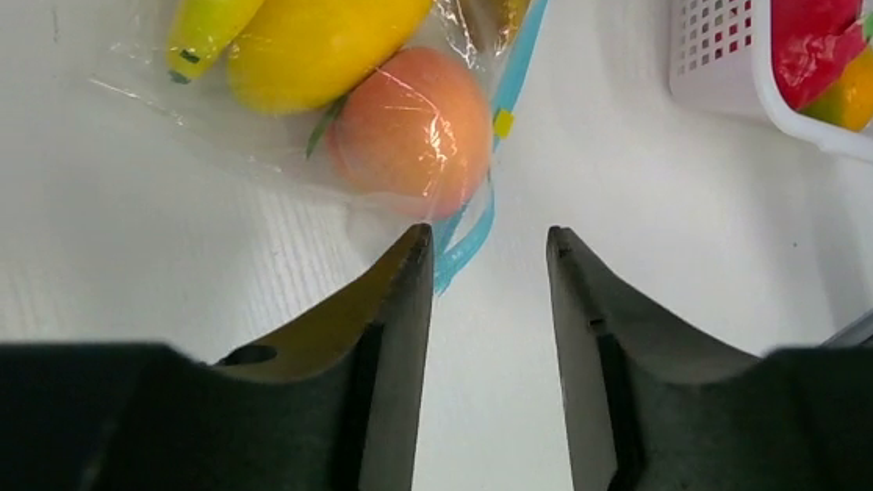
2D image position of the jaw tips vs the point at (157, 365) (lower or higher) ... higher
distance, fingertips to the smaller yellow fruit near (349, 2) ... 0.145 m
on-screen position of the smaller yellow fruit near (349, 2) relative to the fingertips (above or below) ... above
